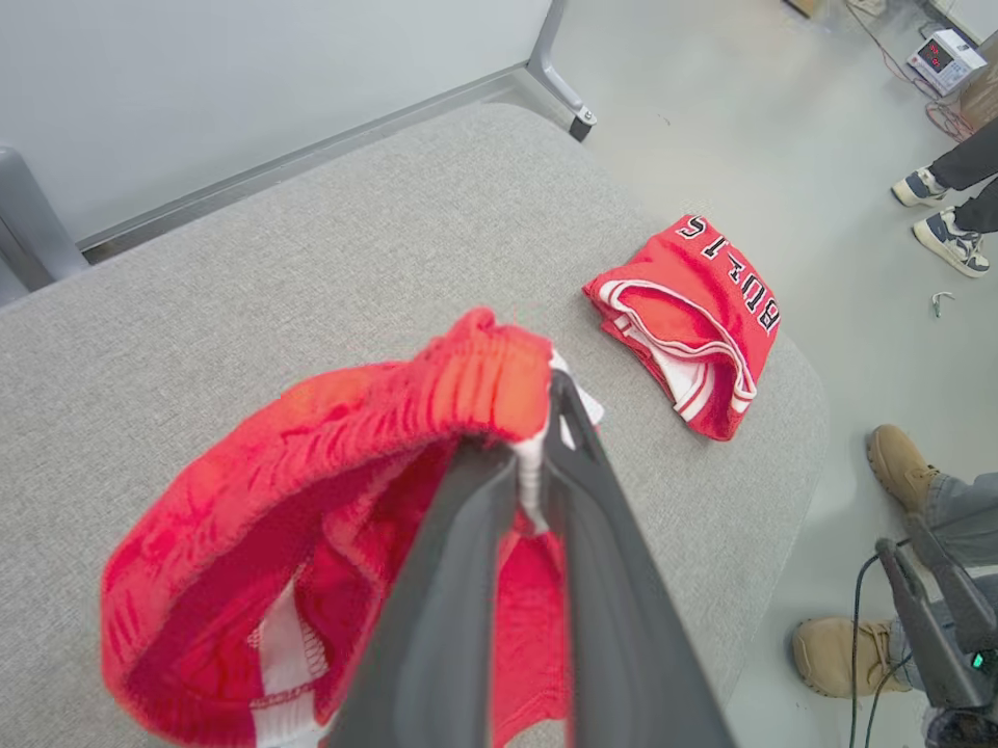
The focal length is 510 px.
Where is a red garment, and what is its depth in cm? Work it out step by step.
Position in the image: (686, 304)
Opposite edges: (638, 253), (756, 384)
Size in the image = √((756 − 638)² + (384 − 253)²) = 176 px
Physical size ≈ 15.3 cm
Distance = focal length × physical size ÷ size in the image = 510 × 15.3 ÷ 176 = 44.3 cm
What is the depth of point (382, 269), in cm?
37.7
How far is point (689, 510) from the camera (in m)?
0.384
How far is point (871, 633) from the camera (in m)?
0.744
